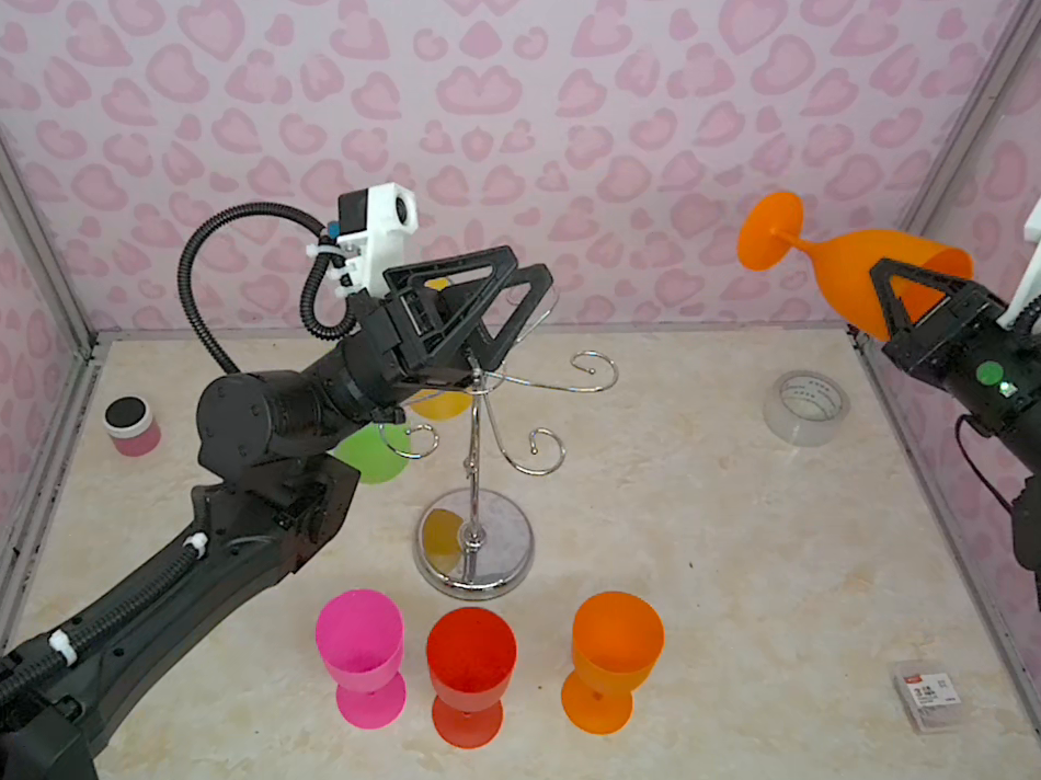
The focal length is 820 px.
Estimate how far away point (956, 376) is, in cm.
53.8
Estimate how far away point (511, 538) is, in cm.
98.8
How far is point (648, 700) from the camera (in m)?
0.88
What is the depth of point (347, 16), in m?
0.92
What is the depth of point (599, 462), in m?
1.08
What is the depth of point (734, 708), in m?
0.88
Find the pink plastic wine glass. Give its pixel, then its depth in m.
(361, 637), 0.793 m
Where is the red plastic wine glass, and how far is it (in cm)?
(471, 652), 75.2 cm
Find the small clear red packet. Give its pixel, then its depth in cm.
(933, 700), 85.3 cm
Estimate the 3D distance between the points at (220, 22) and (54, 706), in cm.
76.0
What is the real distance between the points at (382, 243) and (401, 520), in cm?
53.8
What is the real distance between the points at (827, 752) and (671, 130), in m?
0.73
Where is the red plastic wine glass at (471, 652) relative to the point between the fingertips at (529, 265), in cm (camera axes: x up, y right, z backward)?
-31.4, -2.4, -24.3
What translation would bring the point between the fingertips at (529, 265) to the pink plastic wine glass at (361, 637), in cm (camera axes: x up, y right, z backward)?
-31.2, -12.9, -28.5
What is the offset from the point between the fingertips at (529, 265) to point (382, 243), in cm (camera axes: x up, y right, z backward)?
2.1, -9.3, -3.8
